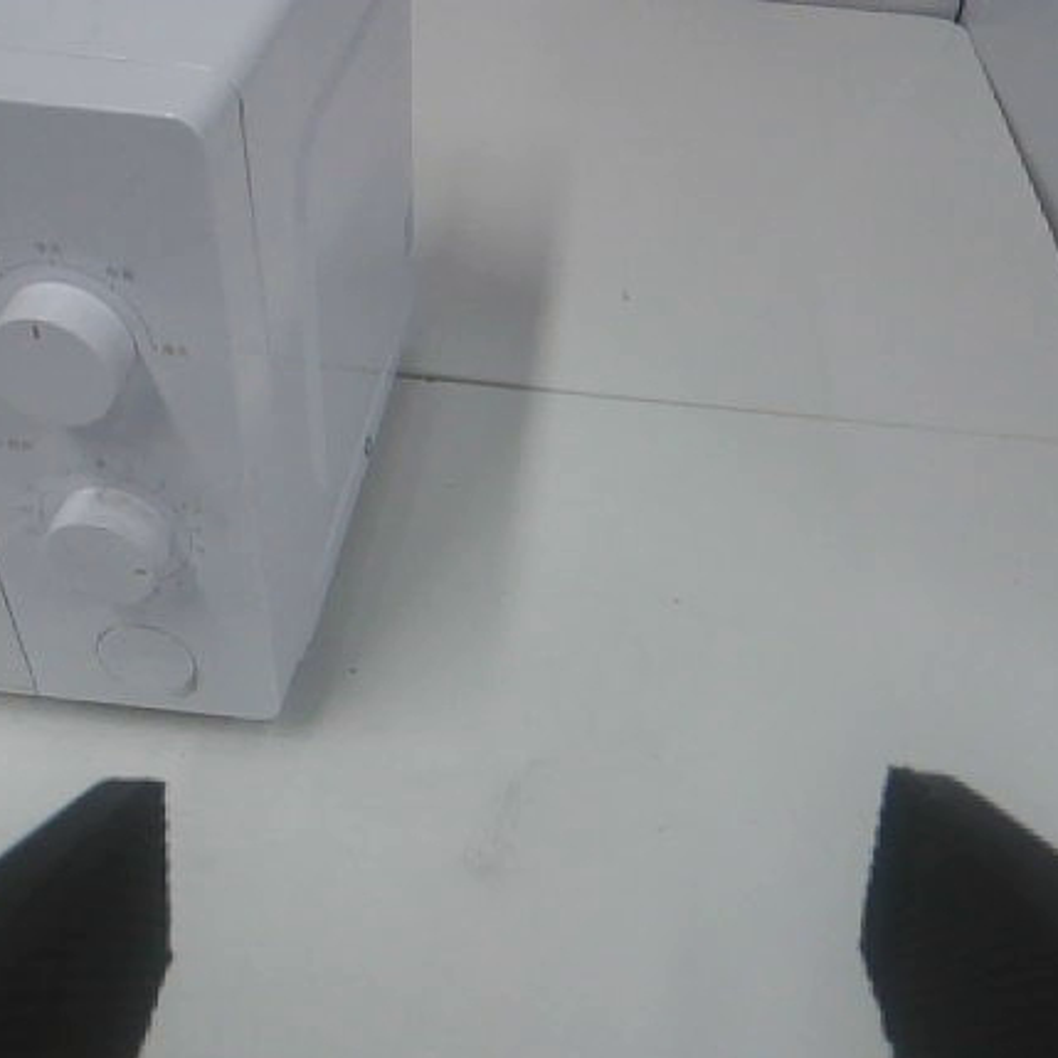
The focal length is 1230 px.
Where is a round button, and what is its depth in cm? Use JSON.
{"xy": [62, 351], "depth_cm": 33.3}
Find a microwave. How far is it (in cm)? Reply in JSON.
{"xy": [72, 252], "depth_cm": 33.2}
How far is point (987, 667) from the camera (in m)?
0.526
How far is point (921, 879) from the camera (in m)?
0.108
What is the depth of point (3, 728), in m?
0.476
